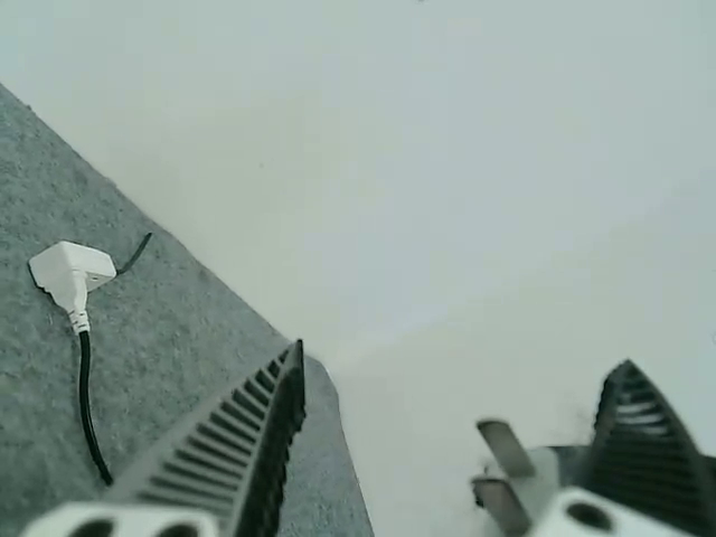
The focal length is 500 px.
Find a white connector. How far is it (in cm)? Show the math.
Pixel: (71, 269)
Opposite edges: (54, 299), (108, 255)
Apparent size = √((108 - 54)² + (299 - 255)²) = 70 px
Real size ≈ 4.8 cm
Distance from the camera = focal length · real size / apparent size = 500 · 4.8 / 70 = 34.3 cm
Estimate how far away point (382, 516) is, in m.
0.707
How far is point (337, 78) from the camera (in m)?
0.461
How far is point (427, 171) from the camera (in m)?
0.572
